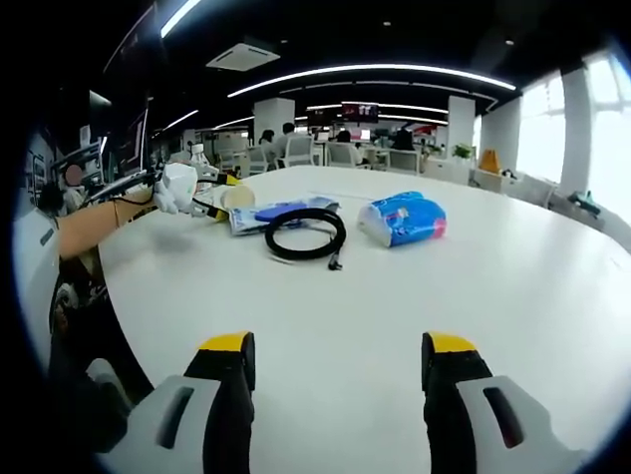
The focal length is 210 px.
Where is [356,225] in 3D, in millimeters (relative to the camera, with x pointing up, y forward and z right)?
(22, 388, 76)

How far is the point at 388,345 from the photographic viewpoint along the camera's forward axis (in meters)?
0.154

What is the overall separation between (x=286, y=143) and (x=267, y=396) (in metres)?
3.464

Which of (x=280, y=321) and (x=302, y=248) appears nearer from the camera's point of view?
(x=280, y=321)

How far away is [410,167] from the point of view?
2737 mm

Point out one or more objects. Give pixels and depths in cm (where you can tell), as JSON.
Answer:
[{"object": "bag", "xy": [275, 213]}, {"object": "blue pack", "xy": [402, 220], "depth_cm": 31.4}, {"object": "cup", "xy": [239, 197], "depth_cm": 45.0}, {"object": "black cable", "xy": [307, 235]}]

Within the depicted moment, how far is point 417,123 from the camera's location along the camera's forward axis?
4.465 m

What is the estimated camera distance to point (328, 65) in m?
3.272

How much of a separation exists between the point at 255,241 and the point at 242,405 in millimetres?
291

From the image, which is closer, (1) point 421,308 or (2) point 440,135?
(1) point 421,308

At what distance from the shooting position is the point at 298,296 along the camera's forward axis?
0.717ft

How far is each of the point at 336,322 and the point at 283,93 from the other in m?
6.035

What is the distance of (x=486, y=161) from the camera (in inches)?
105.12

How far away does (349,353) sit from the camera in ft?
0.495

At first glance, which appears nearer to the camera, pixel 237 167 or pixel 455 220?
pixel 455 220

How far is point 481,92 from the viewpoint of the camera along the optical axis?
284.2cm

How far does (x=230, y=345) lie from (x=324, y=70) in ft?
16.006

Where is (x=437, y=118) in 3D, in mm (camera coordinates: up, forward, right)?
(3108, 4135, 3045)
